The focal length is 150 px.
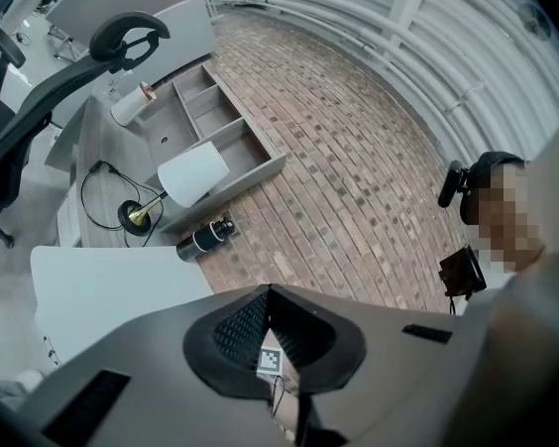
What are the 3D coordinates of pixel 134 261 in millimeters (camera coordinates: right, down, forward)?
(-404, 114, 310)

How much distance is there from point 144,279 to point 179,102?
1.074 metres

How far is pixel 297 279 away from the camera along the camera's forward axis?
635 millimetres

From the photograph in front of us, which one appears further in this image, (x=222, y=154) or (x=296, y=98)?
(x=296, y=98)

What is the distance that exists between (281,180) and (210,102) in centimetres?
61.1

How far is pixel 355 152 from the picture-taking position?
0.702 metres

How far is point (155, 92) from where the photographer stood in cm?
55.2

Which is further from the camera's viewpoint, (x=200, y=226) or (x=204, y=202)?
(x=200, y=226)

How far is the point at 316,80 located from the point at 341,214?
927 millimetres

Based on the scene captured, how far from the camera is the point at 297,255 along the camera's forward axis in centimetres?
64.6

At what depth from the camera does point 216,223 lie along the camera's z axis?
54.2 centimetres

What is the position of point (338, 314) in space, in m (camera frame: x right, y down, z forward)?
(0.029, 0.045, 0.066)

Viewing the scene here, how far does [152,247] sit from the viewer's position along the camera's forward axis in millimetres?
404

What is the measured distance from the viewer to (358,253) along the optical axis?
0.650 meters

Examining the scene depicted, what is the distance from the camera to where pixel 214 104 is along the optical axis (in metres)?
0.653

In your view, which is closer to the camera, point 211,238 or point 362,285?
point 211,238

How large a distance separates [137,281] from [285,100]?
1084 mm

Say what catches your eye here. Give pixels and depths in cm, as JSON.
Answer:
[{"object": "white shade", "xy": [187, 176], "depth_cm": 34.8}]
